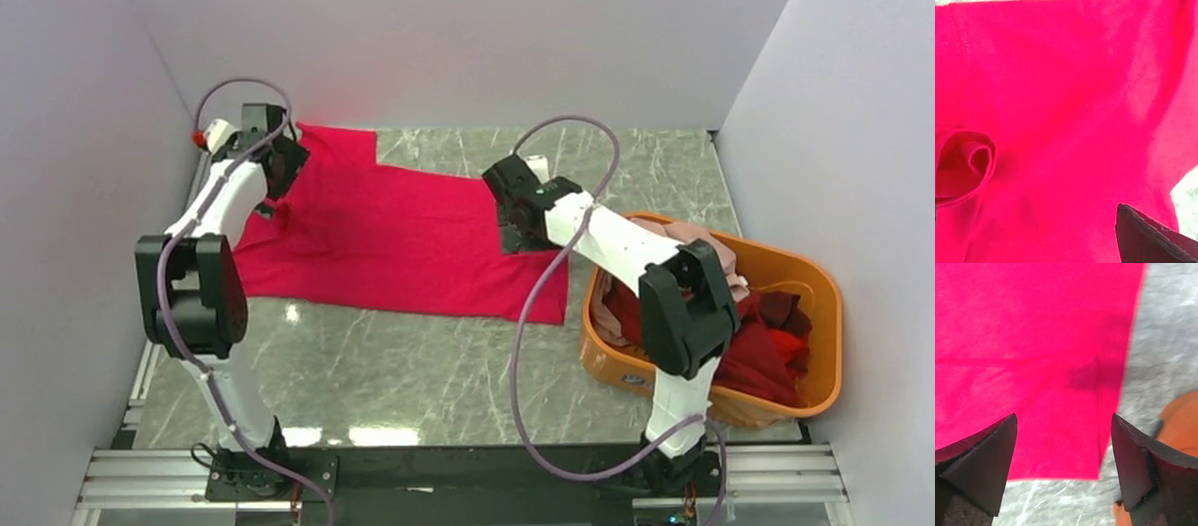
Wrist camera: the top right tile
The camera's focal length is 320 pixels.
Q1. How far in front of the end effector tip, along its axis, is the small curled pucker at (962, 166), in cm? Roughly is fine. Return JSON.
A1. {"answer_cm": 6}

Q2. teleop check: sideways distance from claw to the cloth at (1087, 98), in cm? Roughly is fine. Return JSON. Positive means right.
A2. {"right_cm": 5}

Q3. remaining end effector advance to the cloth at (1087, 98), in cm? Roughly is fine. Return JSON.
A3. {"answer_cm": 13}

Q4. Camera view: the small curled pucker at (962, 166) left or right of the gripper? Return JSON.
A4. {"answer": "left"}

